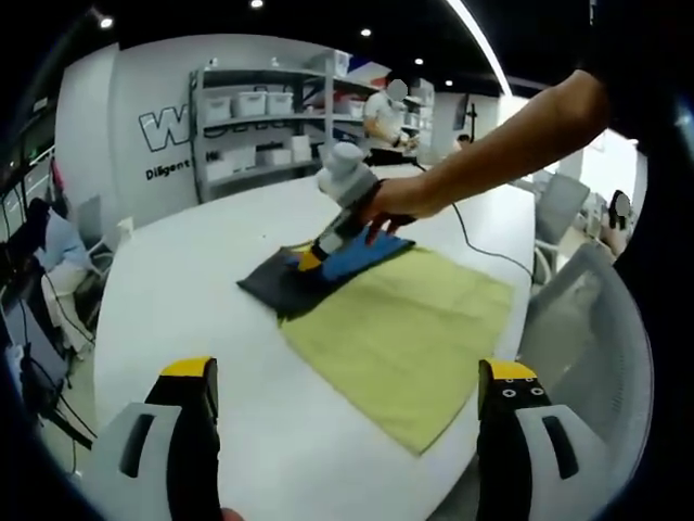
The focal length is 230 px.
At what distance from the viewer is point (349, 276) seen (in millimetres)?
404

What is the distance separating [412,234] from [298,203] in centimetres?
43.8

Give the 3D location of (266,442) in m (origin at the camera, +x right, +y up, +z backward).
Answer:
(-0.083, -0.178, -0.161)

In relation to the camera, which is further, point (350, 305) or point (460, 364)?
point (350, 305)

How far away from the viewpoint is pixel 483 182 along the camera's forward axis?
10.11 inches

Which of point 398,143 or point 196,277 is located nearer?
point 196,277

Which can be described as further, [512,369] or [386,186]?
[386,186]

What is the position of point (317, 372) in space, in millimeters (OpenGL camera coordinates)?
(-40, -130, -241)

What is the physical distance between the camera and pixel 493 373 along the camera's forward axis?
85 mm

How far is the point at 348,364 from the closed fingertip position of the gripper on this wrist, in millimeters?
146

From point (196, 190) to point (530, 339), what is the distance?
284.9cm

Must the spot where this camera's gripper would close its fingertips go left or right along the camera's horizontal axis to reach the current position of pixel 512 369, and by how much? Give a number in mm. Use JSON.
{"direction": "right", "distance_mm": 83}

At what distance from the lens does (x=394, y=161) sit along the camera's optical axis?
1871mm

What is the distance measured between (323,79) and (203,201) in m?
2.032

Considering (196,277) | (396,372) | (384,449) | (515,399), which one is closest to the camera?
(515,399)

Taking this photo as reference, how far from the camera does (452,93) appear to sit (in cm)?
425.5

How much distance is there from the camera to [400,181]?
0.985ft

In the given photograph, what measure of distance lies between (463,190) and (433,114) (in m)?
6.100

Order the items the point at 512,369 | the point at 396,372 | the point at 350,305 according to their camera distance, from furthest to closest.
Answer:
the point at 350,305 → the point at 396,372 → the point at 512,369

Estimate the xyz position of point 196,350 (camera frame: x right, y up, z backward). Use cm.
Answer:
(-21.4, -12.4, -24.8)

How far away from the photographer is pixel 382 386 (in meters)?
0.225

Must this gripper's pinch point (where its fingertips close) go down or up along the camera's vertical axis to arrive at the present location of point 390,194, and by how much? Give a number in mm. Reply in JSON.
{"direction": "up", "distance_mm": 138}

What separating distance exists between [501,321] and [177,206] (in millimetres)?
2794

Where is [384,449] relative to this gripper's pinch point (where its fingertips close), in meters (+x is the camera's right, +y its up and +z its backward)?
(0.034, -0.129, -0.037)

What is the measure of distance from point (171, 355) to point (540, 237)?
1418 millimetres

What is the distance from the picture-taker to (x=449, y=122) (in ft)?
15.137

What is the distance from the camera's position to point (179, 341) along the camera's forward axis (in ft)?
0.834
